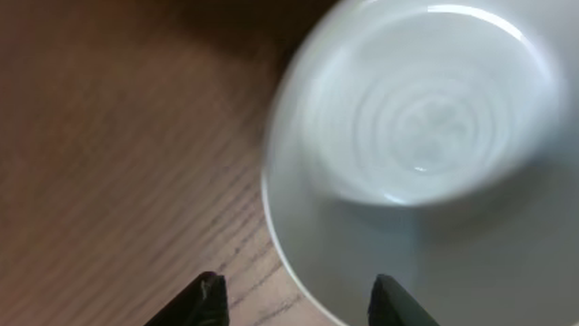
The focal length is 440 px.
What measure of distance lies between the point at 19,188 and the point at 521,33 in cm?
18.8

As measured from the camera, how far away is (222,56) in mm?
151

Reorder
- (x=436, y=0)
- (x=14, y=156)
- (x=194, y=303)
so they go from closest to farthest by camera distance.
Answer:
1. (x=194, y=303)
2. (x=436, y=0)
3. (x=14, y=156)

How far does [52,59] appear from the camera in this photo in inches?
5.97

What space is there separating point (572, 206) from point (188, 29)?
14.2 centimetres

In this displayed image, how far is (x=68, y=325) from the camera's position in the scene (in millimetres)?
187

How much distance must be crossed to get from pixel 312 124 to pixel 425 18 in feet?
0.17

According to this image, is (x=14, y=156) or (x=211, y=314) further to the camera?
(x=14, y=156)

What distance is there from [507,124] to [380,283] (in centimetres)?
10.1

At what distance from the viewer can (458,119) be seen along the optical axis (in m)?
0.16

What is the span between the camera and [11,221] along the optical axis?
0.564ft

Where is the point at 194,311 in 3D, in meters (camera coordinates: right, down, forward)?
(-0.016, 0.024, 0.074)

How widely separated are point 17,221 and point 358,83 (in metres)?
0.14

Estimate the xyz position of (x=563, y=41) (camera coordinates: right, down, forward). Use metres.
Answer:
(0.087, -0.039, 0.138)

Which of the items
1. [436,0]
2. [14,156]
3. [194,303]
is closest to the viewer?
[194,303]

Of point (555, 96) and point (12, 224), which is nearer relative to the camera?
point (555, 96)

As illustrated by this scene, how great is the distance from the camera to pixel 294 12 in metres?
0.15

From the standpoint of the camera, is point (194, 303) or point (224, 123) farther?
point (224, 123)

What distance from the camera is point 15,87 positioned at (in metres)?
0.15

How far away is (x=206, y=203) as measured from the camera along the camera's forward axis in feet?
0.56

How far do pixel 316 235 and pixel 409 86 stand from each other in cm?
6.1

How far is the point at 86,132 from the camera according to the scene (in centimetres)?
16.0

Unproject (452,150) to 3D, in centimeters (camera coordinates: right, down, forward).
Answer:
(6.0, -0.5, 16.2)
